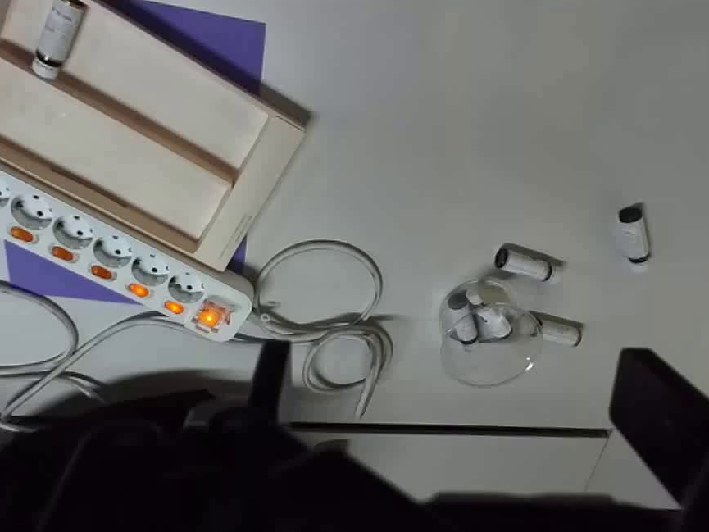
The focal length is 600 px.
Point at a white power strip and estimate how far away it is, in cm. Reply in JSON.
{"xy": [199, 296], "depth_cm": 66.9}
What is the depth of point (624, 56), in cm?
58.3
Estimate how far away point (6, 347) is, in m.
0.729
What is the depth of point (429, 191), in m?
0.649
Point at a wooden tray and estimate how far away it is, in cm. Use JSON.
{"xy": [156, 144], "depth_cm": 59.9}
